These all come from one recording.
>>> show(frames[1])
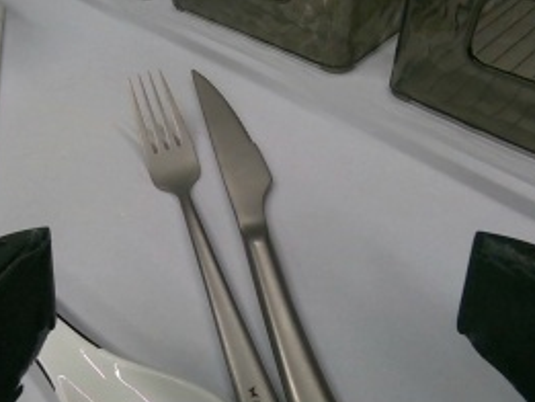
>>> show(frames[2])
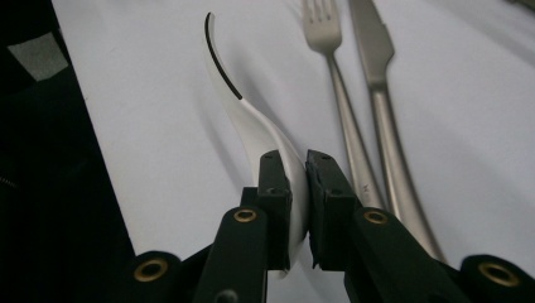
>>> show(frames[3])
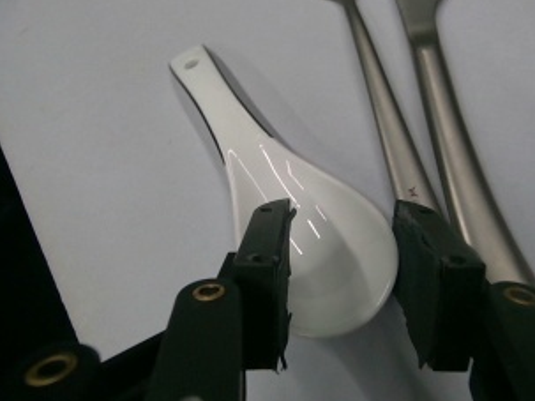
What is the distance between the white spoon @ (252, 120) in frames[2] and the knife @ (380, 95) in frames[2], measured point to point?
Approximately 3.2 in.
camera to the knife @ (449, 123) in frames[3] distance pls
Approximately 4.8 in.
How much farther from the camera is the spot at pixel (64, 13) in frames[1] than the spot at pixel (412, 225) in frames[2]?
7.8 in.
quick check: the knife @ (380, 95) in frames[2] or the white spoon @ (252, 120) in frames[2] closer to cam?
The white spoon.
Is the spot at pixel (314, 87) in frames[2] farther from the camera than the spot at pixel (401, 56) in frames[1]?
No.
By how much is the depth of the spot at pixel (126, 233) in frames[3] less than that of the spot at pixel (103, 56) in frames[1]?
5.4 in.
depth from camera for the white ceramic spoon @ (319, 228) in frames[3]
Approximately 3.9 in.
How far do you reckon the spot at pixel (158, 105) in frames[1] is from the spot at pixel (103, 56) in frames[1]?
Approximately 2.9 in.
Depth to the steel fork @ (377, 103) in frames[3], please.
Approximately 5.2 in.
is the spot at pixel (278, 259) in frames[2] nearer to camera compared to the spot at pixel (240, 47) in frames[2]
Yes.
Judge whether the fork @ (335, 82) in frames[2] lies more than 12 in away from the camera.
No.
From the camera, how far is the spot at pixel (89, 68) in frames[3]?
Approximately 7.2 in.
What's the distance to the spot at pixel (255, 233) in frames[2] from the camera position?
Approximately 2.4 in.
